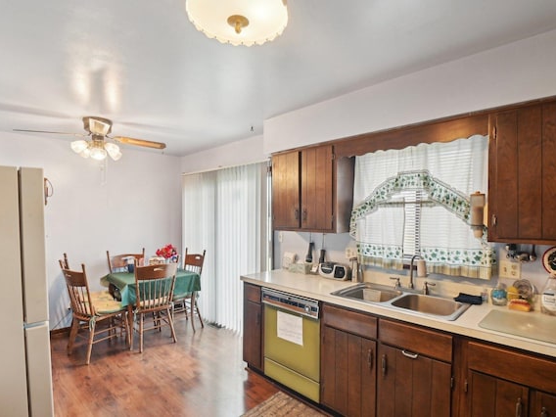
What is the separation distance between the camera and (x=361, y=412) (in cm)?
208

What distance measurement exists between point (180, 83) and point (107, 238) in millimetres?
2957

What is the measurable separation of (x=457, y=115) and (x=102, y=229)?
4350mm

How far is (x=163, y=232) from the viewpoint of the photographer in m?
4.96

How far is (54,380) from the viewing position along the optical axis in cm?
285

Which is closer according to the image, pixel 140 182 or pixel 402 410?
pixel 402 410

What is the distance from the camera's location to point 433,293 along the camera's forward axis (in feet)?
7.59

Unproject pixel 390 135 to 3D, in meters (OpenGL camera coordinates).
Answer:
(0.83, 0.54, -2.30)

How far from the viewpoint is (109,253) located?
14.2 feet

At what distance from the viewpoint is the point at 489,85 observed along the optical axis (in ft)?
6.05

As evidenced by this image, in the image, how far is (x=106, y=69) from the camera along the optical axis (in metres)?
2.08

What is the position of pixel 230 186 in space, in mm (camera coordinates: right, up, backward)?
(-618, 287, -4057)

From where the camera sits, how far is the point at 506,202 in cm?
181

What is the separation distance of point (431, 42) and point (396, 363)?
1912 mm

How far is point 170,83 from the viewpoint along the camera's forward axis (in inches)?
90.6

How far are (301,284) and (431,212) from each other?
1177 mm

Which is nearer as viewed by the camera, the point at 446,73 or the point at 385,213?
the point at 446,73

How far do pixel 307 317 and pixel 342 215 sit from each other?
899 millimetres

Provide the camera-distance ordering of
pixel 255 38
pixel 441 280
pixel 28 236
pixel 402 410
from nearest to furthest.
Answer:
pixel 255 38
pixel 28 236
pixel 402 410
pixel 441 280

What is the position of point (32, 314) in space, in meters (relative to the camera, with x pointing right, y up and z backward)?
(-1.00, -0.43, -1.28)

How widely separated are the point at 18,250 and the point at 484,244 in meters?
2.55

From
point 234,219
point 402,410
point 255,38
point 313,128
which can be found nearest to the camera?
point 255,38

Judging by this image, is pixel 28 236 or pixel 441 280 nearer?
pixel 28 236
